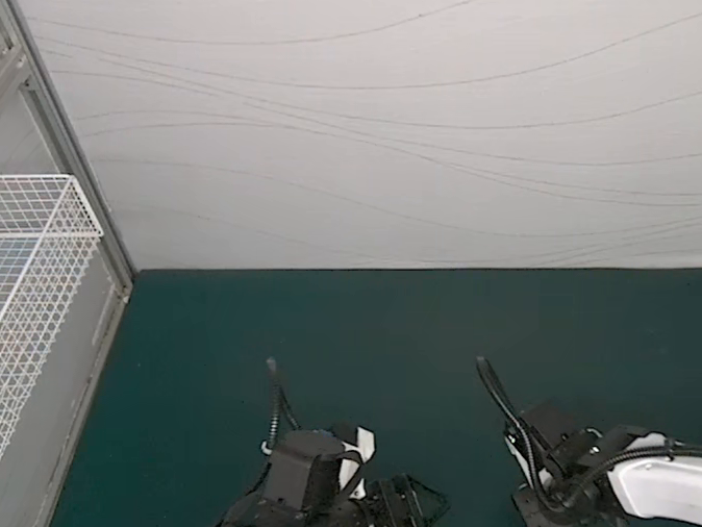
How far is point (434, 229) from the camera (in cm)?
121.0
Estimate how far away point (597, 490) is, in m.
0.699
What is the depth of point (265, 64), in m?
0.992
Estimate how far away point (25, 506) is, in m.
0.989
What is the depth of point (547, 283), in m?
1.252
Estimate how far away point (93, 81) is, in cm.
99.7
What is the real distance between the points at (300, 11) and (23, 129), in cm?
40.7
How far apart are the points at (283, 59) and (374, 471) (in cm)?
54.4
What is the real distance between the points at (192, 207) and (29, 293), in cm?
51.1
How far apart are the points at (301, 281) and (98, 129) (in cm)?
36.8
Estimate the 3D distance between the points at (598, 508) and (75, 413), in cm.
80.9
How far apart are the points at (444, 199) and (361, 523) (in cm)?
57.4
